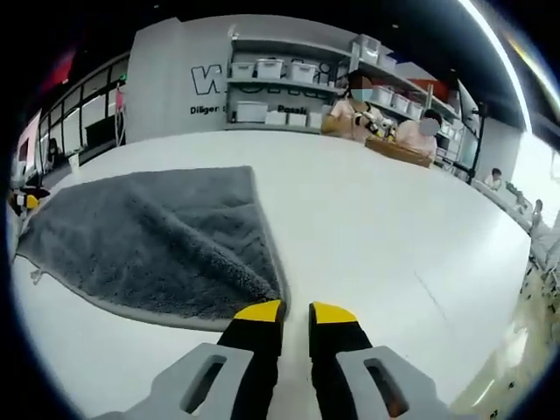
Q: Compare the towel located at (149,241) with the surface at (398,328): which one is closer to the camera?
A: surface at (398,328)
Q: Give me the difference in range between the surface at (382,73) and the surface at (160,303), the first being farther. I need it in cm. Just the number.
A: 177.4
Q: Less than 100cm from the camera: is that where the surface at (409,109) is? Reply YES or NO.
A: NO
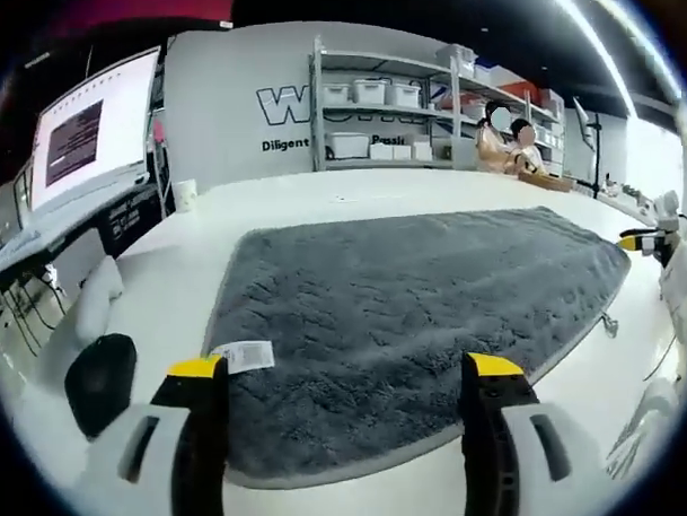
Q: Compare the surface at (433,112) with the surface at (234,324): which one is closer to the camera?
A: surface at (234,324)
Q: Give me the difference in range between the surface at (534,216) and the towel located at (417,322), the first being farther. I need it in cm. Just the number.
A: 24.2
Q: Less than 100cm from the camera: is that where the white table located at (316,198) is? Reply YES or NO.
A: YES
